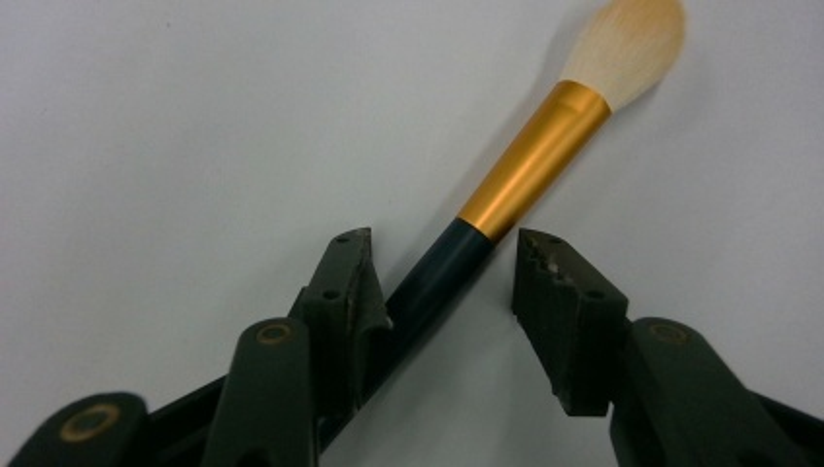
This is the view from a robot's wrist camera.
If the gold ferrule were shoved to the right across the picture, would it head toward the middle or the edge?
the edge

If we cropped this photo down to only its left half, would the gold ferrule still be in it?
no

